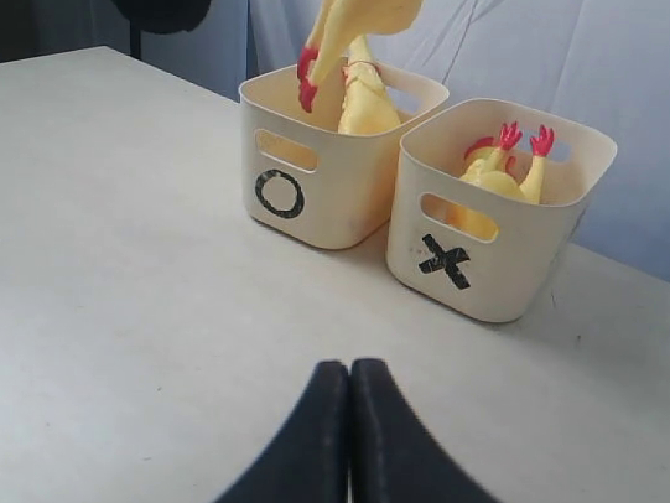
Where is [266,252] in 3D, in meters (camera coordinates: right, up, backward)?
(-0.073, -0.001, -0.651)

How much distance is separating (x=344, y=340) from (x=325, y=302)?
5.4 centimetres

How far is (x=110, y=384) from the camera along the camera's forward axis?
0.480 meters

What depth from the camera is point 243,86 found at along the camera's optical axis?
64.7 cm

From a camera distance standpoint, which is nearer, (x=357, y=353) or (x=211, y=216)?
(x=357, y=353)

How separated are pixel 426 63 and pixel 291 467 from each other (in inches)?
36.73

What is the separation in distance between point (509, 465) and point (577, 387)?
12.1 centimetres

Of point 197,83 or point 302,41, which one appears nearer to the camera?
point 302,41

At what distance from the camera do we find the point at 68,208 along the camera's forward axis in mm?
677

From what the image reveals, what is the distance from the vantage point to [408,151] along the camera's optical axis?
595 mm

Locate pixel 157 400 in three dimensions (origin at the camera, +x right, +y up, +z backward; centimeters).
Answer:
(-13.5, -11.4, -47.3)

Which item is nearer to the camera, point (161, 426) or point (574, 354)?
point (161, 426)

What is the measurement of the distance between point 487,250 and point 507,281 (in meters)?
0.038

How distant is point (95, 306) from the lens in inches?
21.75

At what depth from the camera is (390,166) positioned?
624 millimetres

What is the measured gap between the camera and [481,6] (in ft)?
2.791

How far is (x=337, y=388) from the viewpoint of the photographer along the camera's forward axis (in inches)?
4.02

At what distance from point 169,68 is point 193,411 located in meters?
1.255

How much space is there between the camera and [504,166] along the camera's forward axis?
0.713 m

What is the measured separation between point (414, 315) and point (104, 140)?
49.3 centimetres

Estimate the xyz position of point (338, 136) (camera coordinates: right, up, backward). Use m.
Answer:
(0.004, 0.108, -0.571)

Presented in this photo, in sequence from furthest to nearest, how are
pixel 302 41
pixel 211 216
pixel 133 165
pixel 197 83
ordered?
pixel 197 83 > pixel 302 41 > pixel 133 165 > pixel 211 216

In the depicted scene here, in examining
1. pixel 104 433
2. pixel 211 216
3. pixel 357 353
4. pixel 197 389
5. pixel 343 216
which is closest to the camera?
pixel 104 433
